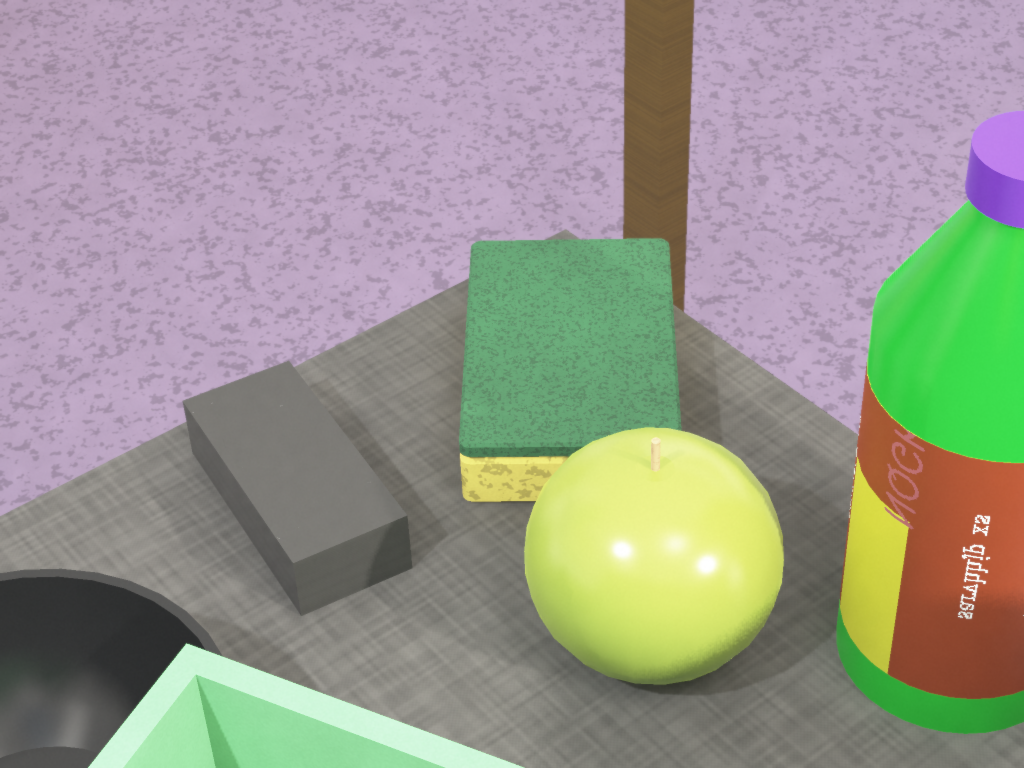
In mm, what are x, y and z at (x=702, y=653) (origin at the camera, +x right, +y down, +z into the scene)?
(51, 73, 521)

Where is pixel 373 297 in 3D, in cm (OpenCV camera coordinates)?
(-14.1, -8.8, 196.9)

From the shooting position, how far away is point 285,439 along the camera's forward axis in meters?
0.604

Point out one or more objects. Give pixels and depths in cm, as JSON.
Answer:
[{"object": "block", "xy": [298, 487], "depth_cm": 58.7}]

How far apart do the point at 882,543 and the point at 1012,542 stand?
0.119ft

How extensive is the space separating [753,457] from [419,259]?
1.410m

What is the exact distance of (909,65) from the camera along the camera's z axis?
2.268 meters

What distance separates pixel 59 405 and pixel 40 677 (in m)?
1.355

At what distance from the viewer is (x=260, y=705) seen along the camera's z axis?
40.1 cm

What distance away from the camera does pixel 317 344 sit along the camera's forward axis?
6.283ft

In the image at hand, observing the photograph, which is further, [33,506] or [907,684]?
[33,506]

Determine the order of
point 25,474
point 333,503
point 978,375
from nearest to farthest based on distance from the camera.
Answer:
1. point 978,375
2. point 333,503
3. point 25,474

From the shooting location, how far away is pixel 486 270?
0.660 meters

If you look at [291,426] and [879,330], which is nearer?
[879,330]

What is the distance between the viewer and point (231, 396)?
0.620 meters

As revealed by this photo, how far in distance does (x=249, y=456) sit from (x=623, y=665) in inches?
5.66

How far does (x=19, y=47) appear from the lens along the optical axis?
2.365m

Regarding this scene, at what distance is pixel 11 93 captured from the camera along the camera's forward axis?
2.286 meters
